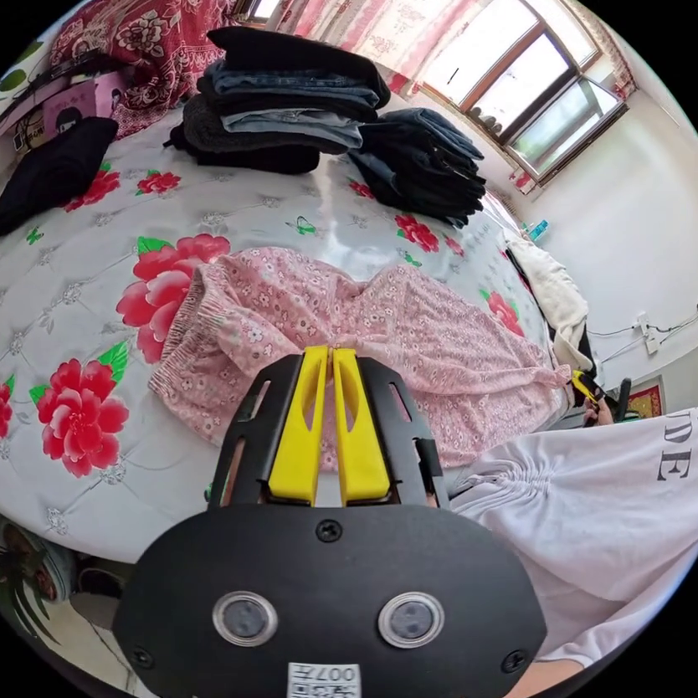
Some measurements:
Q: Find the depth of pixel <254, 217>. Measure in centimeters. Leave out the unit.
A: 34.9
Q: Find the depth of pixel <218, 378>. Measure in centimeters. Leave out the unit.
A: 23.3
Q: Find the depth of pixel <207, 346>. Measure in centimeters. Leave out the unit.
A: 23.1
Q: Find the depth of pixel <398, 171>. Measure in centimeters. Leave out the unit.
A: 51.4
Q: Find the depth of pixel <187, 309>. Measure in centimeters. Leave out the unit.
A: 23.1
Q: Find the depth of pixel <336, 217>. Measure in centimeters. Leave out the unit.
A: 44.9
